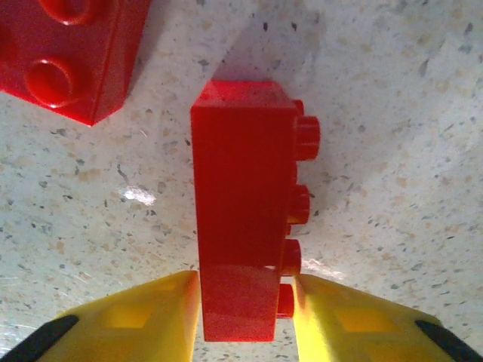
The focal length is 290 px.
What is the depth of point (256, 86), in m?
0.072
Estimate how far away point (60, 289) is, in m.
0.113
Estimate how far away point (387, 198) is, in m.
0.095
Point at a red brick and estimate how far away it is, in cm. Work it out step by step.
Location: (241, 188)
Edge pixels: (195, 210), (309, 210)
Span in the image = 309 - 195 = 114 px
Real span: about 2.4 cm
Depth = focal length * real span / span in the image = 290 * 2.4 / 114 = 6.1 cm
